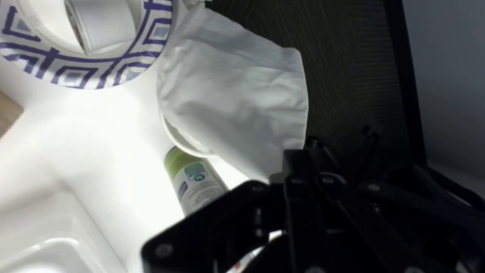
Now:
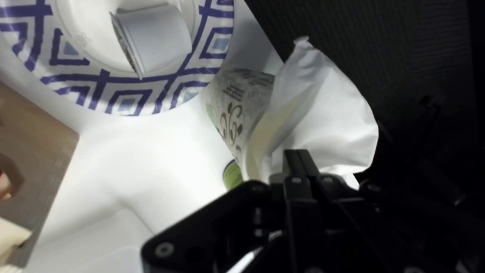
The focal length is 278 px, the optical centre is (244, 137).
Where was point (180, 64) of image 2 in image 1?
[126, 50]
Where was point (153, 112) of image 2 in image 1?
[97, 86]
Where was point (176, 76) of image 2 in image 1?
[121, 59]
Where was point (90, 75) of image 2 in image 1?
[40, 49]
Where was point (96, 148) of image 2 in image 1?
[39, 124]
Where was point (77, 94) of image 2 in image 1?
[26, 62]
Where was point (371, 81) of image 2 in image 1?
[318, 110]
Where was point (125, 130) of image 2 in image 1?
[70, 109]
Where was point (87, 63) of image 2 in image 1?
[38, 40]
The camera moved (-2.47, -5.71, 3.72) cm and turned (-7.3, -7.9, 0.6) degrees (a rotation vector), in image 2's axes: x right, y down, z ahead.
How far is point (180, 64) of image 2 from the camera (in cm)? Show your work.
In image 1: (126, 50)
Lens distortion: small
Corrected for the turn = (126, 50) rotated by (7.3, 7.9, -0.6) degrees = (163, 16)
Parallax in y = 16 − 64 = -48 px
Pixels from centre = 16 − 137 = -121 px
Depth = (focal length × move down − pixels from centre × move ahead) ÷ parallax = (278 × (-5.71) − (-121) × 3.72) ÷ (-48) = (-1587.38 − (-450.12)) ÷ (-48) = -1137.26 ÷ (-48) = 23.7 cm
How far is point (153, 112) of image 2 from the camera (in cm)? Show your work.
In image 1: (97, 86)
Lens distortion: small
Corrected for the turn = (97, 86) rotated by (7.3, 7.9, -0.6) degrees = (139, 54)
Parallax in y = 54 − 112 = -58 px
Pixels from centre = 54 − 137 = -83 px
Depth = (focal length × move down − pixels from centre × move ahead) ÷ parallax = (278 × (-5.71) − (-83) × 3.72) ÷ (-58) = (-1587.38 − (-308.76)) ÷ (-58) = -1278.62 ÷ (-58) = 22.0 cm
